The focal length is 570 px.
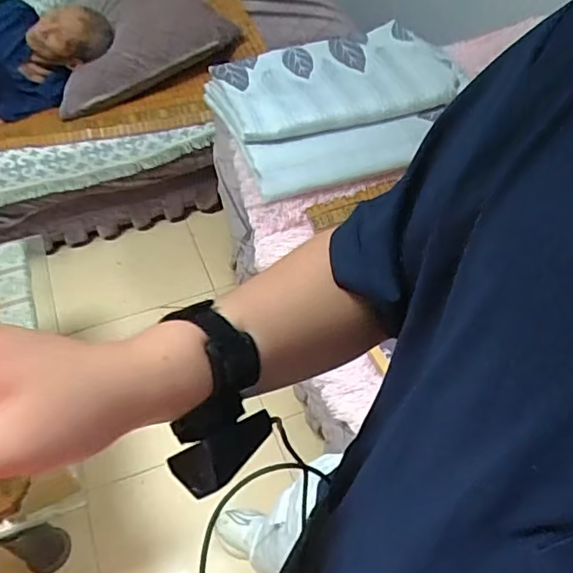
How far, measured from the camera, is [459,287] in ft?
0.963

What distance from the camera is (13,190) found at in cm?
179.1

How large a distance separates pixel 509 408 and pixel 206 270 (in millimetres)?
1853

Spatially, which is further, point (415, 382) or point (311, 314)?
point (311, 314)

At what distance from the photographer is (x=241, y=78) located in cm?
149.2

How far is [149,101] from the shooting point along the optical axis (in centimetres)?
180.9

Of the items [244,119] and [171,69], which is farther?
[171,69]

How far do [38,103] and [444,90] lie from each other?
4.576 feet

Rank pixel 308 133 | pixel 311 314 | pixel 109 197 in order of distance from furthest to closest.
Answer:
pixel 109 197, pixel 308 133, pixel 311 314

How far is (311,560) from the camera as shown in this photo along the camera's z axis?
0.487 metres

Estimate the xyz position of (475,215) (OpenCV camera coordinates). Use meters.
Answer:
(0.092, -0.035, 0.277)

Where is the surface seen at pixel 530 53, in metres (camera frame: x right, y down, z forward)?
(0.116, -0.111, 0.270)

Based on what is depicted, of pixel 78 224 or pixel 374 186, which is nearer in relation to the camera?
pixel 374 186

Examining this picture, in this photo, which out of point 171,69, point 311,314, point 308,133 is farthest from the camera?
point 171,69

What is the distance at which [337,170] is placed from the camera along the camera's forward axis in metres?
1.462

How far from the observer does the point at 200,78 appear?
181.2 centimetres

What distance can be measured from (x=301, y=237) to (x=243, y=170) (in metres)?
0.233

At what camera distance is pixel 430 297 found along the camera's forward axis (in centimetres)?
32.8

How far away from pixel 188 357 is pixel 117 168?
1700 millimetres

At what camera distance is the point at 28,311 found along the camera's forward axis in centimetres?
132.7

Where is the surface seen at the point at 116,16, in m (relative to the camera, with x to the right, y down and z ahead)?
(-0.597, -0.951, 1.992)

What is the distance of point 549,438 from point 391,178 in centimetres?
137.9

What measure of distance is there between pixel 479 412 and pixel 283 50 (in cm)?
147.3
